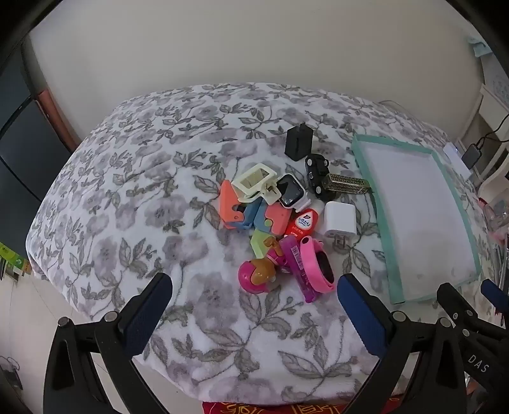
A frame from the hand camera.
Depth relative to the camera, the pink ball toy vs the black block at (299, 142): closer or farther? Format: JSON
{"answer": "closer"}
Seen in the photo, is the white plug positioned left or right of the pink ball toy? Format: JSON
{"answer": "right"}
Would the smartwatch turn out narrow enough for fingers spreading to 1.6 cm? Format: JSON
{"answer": false}
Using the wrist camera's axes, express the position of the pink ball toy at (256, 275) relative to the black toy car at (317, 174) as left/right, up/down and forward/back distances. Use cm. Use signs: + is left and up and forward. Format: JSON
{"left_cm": 8.8, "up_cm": -12.1, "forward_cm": -7.4}
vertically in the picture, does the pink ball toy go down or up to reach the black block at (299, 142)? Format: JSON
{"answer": "up"}
